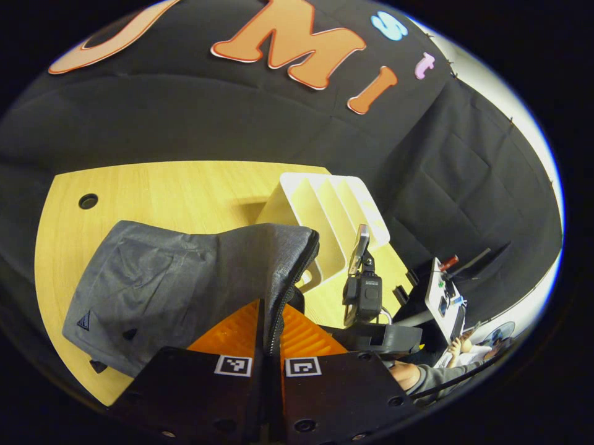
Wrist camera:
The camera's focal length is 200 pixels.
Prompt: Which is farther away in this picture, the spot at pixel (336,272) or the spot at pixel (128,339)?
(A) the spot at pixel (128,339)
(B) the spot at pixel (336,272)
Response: B

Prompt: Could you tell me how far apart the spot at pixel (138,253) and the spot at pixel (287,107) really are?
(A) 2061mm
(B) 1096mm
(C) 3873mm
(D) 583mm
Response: D

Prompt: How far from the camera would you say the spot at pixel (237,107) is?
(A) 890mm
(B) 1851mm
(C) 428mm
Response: C

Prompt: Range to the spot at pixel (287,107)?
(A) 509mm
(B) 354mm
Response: A

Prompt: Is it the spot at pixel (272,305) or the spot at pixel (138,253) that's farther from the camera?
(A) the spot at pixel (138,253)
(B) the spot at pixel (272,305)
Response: A

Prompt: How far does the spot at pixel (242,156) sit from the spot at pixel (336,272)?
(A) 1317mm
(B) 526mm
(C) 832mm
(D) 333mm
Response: B

